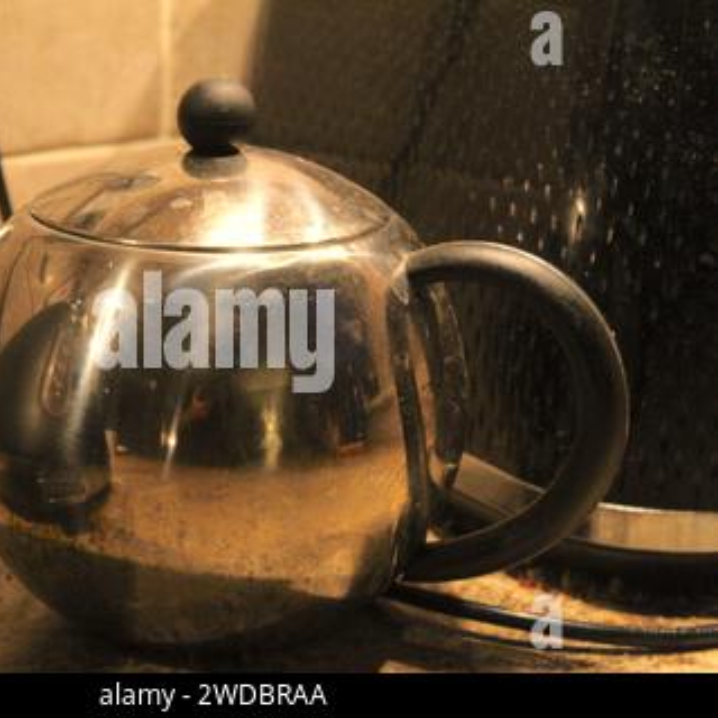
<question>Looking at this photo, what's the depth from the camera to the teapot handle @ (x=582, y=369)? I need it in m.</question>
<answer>0.755</answer>
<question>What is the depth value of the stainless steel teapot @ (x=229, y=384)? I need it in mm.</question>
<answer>737</answer>
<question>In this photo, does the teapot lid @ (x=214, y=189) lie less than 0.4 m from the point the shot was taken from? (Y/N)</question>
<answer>N.</answer>
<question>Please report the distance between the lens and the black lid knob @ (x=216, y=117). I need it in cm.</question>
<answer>77.2</answer>
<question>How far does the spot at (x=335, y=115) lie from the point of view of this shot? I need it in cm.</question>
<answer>90.7</answer>
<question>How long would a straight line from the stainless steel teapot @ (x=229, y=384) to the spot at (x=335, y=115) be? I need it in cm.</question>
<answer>20.1</answer>
